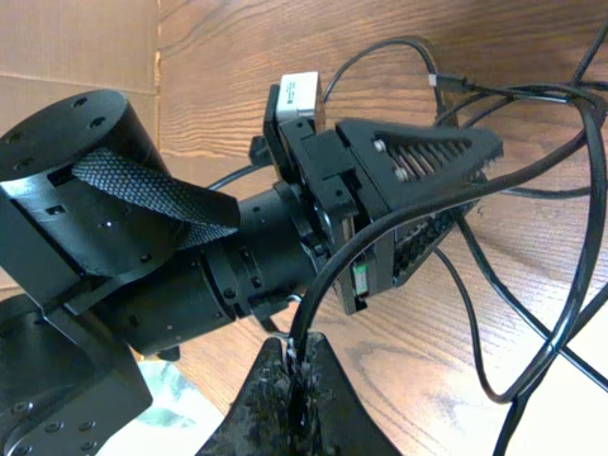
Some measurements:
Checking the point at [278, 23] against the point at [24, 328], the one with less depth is the point at [24, 328].
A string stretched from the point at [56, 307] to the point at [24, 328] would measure 3.5 centimeters.
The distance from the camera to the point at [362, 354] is 44.5 centimeters.
